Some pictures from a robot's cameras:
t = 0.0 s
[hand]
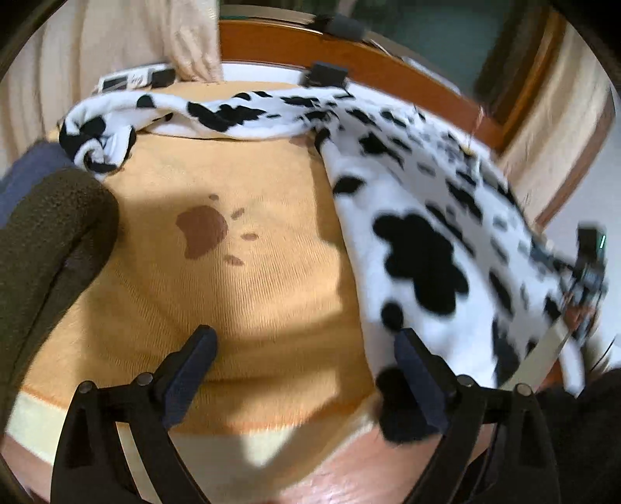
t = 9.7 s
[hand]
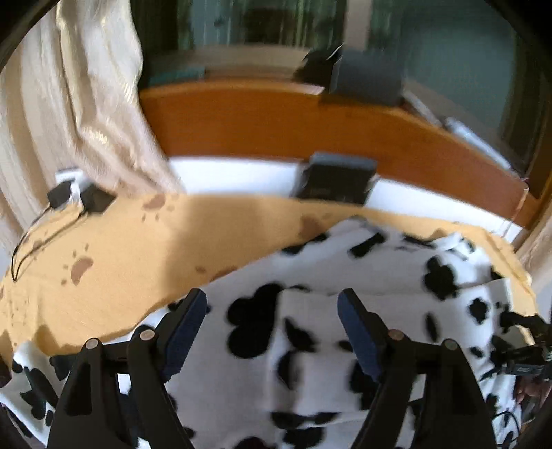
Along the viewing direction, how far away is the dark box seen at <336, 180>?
about 27.6 cm
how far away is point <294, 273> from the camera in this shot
about 20.5 cm
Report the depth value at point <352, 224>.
about 24.3 cm
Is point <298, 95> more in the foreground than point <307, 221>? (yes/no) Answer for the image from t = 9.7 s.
yes
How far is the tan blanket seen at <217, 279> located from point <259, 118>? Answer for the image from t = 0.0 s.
about 23.3 cm
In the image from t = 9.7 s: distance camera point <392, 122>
about 22.5 cm
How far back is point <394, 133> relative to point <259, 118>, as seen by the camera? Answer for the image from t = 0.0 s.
about 10.4 cm
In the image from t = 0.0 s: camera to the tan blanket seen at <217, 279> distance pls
about 13.1 cm
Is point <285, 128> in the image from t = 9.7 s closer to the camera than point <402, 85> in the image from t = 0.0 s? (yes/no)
yes
